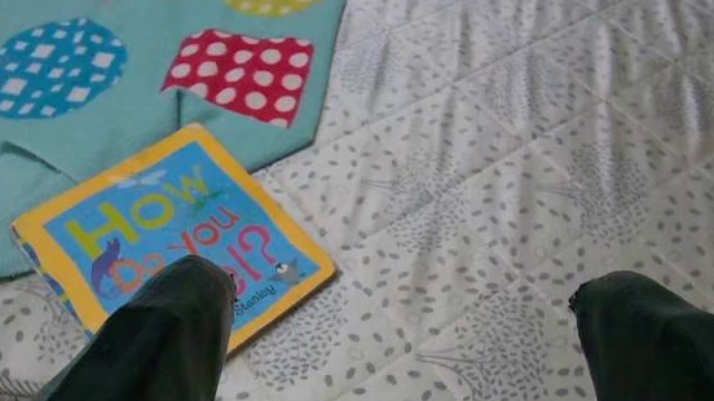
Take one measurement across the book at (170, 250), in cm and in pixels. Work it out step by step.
Actual span ≈ 15.9 cm
Edge pixels: (79, 318), (259, 185)
Apparent span = √((259 − 79)² + (318 − 185)²) = 224 px
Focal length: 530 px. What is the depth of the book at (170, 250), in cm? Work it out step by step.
Distance = focal length × actual span ÷ apparent span = 530 × 15.9 ÷ 224 = 37.6 cm
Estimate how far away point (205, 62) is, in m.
0.492
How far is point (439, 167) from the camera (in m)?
0.441
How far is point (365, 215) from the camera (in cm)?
41.7
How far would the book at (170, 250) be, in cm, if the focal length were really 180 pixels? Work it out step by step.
Distance = focal length × actual span ÷ apparent span = 180 × 15.9 ÷ 224 = 12.8 cm
